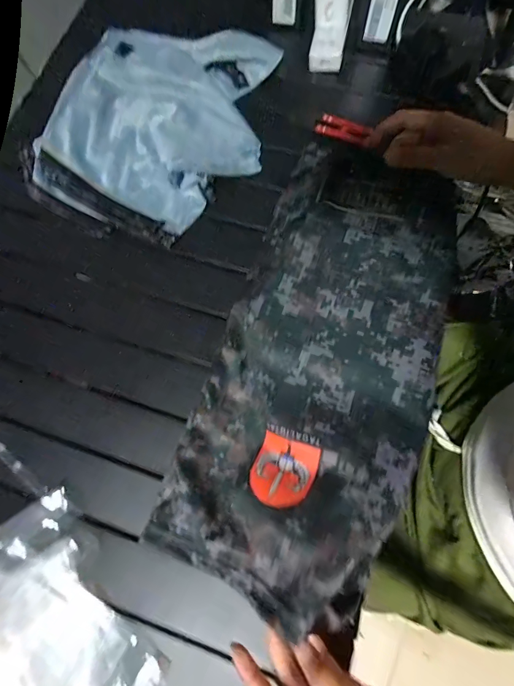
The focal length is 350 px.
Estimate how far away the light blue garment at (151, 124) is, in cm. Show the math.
Edges: (23, 151), (261, 151)
True span ≈ 29.8 cm
Span in the image = 261 - 23 = 238 px
Depth = focal length · true span / span in the image = 350 · 29.8 / 238 = 43.8 cm
